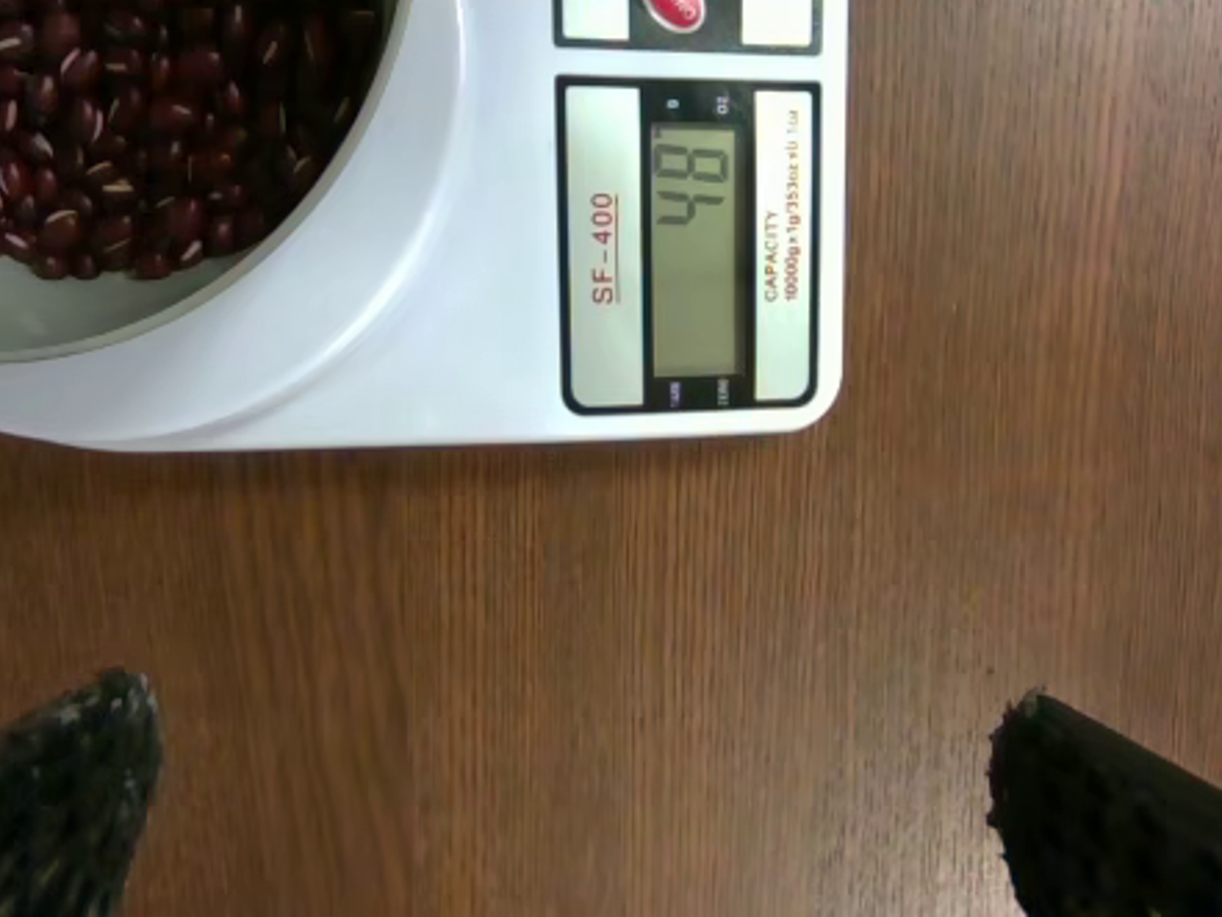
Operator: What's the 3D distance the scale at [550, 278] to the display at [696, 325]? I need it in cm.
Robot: 3.3 cm or so.
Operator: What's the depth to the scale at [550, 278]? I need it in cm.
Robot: That's 18.5 cm.
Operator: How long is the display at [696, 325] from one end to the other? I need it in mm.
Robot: Approximately 52 mm.
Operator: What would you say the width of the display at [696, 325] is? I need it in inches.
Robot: I'd say 0.7 in.
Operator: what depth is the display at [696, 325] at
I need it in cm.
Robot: Around 19.1 cm.
